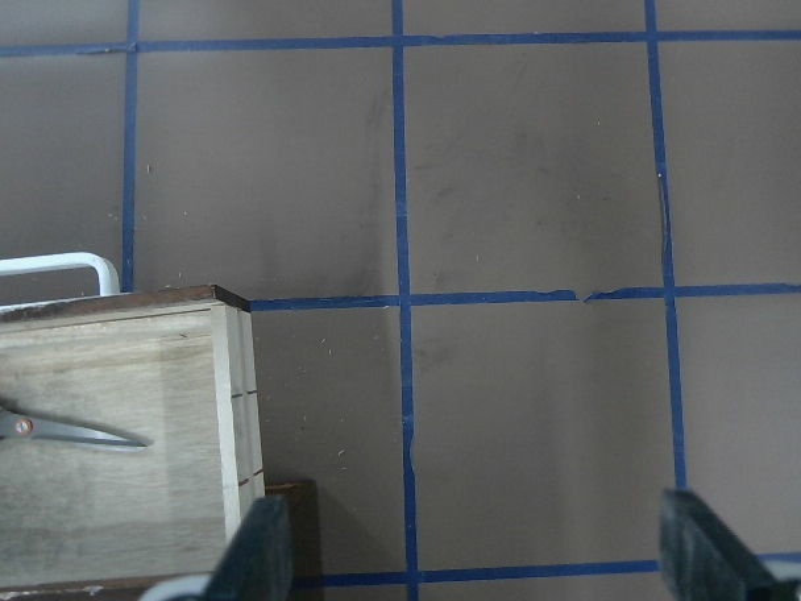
For the fingers to point straight at the handle, how much horizontal and vertical travel is needed, in inches? Use signs: + is right and down.

-9.3, -2.0

Along the viewing direction, how far away is the handle, in inches?

15.2

